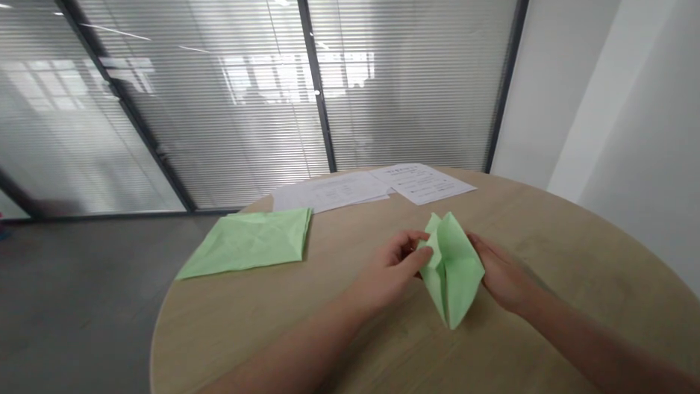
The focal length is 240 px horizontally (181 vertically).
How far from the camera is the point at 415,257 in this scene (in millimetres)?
294

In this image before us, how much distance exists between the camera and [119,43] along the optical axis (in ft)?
20.066

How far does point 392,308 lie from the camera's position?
1.190 ft

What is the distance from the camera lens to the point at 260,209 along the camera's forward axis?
669mm

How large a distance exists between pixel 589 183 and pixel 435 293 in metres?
1.243

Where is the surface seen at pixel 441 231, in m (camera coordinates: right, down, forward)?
(0.108, 0.052, 0.280)

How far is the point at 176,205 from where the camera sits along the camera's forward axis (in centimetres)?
213.6

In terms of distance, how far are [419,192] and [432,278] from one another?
0.393 meters

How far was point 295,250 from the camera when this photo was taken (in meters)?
0.487

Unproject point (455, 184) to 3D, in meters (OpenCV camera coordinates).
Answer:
(0.318, -0.050, 0.684)

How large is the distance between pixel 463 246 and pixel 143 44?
967.0 centimetres

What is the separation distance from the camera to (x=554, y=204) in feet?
1.723

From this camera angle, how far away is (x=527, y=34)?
977 millimetres

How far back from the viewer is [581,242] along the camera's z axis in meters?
0.415

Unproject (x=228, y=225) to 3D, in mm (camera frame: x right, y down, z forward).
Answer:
(-265, 79, 594)
